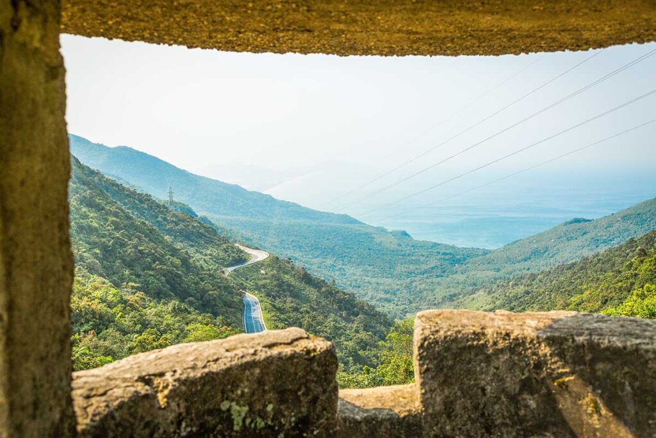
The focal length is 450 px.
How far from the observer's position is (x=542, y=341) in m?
2.74

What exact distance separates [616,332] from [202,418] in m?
2.48

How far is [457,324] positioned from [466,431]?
2.18 ft

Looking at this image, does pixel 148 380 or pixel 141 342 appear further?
pixel 141 342

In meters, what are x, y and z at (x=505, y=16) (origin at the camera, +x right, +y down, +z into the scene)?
(0.86, -0.99, 2.18)

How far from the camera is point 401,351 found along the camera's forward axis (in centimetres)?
3256

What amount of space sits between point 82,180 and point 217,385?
48.5 m

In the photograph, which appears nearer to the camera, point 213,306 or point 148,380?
point 148,380

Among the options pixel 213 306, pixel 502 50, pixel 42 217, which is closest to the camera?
pixel 42 217

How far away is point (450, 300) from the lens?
6775 cm

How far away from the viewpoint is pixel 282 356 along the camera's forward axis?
248 cm

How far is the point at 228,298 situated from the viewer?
122ft

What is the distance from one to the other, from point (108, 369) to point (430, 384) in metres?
1.86

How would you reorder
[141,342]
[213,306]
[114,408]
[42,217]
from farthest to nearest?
[213,306] → [141,342] → [114,408] → [42,217]

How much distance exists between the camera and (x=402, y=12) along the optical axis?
6.94 feet

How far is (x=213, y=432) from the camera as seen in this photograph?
90.1 inches

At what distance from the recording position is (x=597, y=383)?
2656 mm

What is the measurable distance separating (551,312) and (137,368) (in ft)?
8.99

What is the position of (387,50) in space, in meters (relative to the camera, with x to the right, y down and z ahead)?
(0.33, -0.95, 2.53)

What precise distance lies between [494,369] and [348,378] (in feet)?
84.2

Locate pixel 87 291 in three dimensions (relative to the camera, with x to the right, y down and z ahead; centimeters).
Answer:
(-1274, 385, 2378)

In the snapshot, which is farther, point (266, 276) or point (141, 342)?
point (266, 276)

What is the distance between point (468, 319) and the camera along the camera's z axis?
2.98 metres
